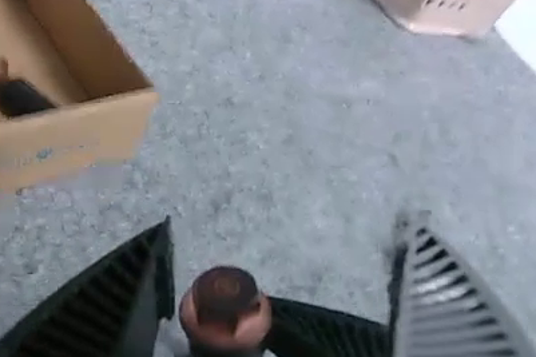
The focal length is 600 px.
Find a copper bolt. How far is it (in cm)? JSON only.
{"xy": [226, 316], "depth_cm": 12.4}
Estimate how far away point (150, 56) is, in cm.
41.1
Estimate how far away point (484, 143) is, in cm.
51.0
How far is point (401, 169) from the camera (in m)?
0.437
